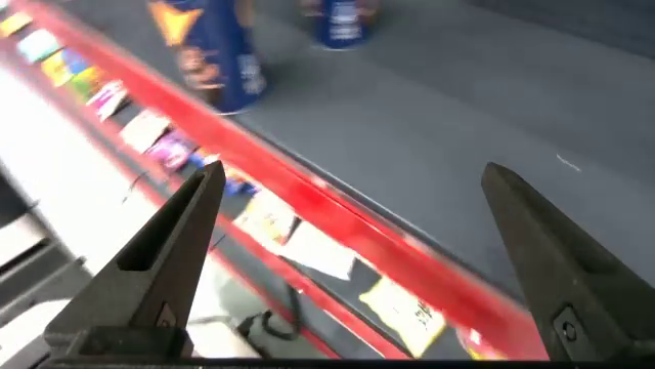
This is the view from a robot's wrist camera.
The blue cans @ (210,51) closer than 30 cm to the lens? yes
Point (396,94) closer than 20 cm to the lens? no
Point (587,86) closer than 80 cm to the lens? yes
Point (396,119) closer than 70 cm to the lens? yes
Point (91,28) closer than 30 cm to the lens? no
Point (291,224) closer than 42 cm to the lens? no
